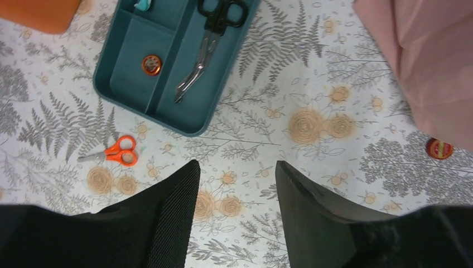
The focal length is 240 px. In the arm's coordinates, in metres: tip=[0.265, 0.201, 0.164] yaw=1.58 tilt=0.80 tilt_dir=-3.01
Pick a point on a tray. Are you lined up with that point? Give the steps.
Tray: at (162, 32)
Where the gripper would land if lowered vertically: (254, 141)
Offset right in the image: about -0.117 m
Offset up in the image: about 0.139 m
Image right, in the arm's axes = (cos(yaw), sin(yaw)) = (cos(1.58), sin(1.58)) = (-0.009, 1.000)
Image up, in the arm's axes = (-sin(yaw), cos(yaw)) = (-1.000, -0.009)
Move = offset right * image right + offset up * image up = -0.117 * (-0.009, 1.000) + 0.139 * (-1.000, -0.009) = (-0.138, -0.118) m
New position = tip + move = (0.265, 0.201) + (-0.138, -0.118) = (0.127, 0.083) m
Length of the move = sqrt((-0.138)^2 + (-0.118)^2) = 0.182 m
Lined up (within 0.02 m)? 0.182 >= 0.02, so no
